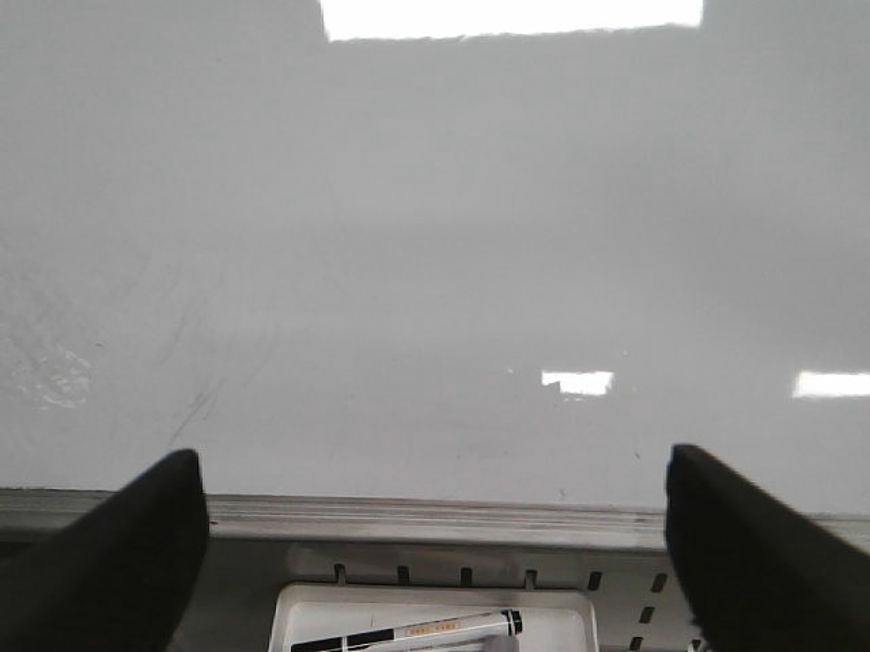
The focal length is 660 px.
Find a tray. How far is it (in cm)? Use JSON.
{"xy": [306, 603], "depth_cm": 42.7}
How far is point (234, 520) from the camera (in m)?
0.309
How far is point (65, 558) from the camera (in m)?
0.078
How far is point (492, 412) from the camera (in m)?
0.308
